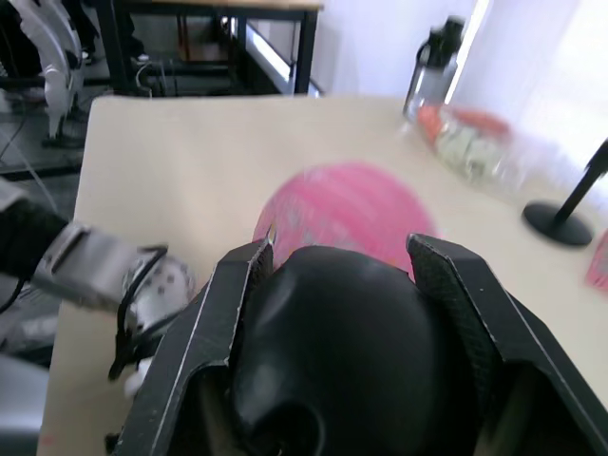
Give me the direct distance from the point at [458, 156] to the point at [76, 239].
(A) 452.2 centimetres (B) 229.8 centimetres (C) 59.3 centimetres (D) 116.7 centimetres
C
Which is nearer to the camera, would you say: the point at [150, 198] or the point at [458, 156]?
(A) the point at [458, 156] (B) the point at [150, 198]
B
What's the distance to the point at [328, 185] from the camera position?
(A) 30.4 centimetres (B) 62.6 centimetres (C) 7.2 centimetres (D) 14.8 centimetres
A
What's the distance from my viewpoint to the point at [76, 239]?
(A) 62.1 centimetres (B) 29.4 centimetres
B
